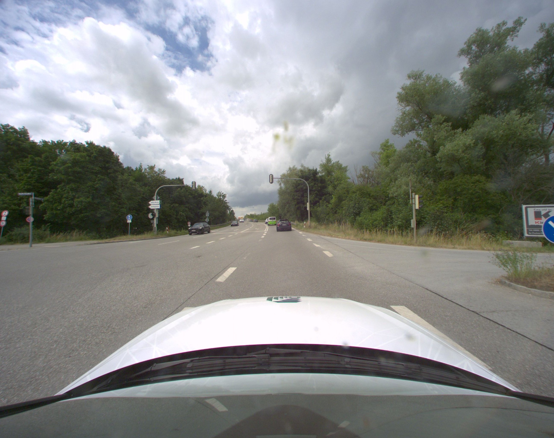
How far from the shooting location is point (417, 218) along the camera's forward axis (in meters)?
14.7

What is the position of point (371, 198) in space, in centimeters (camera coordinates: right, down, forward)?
(1075, -226, 2464)

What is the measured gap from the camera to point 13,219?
75.4ft

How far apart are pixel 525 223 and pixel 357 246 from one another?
32.1ft

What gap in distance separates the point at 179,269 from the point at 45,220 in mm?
32533

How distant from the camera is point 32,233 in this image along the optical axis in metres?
16.3

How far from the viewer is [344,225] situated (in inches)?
764

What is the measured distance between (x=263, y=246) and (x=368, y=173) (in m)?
39.0

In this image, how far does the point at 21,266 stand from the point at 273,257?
957cm

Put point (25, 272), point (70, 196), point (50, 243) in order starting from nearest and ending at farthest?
point (25, 272) → point (50, 243) → point (70, 196)

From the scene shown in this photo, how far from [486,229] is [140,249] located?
2150 centimetres

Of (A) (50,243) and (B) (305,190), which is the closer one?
(A) (50,243)

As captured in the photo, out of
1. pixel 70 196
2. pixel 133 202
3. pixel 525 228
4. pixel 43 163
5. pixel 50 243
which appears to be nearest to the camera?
pixel 525 228

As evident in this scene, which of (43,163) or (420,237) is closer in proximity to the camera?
(420,237)

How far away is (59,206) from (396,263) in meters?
31.1

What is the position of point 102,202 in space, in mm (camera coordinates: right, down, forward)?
(-20968, -1726, 24347)

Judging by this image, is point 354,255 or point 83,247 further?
point 83,247

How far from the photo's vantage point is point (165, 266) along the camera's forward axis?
23.2ft

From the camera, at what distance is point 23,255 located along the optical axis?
11.5 m

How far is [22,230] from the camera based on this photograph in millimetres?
19907

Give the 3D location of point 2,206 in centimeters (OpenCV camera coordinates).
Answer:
(-2973, -119, 2212)

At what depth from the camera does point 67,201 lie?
2229cm

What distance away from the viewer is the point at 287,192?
41.3 m
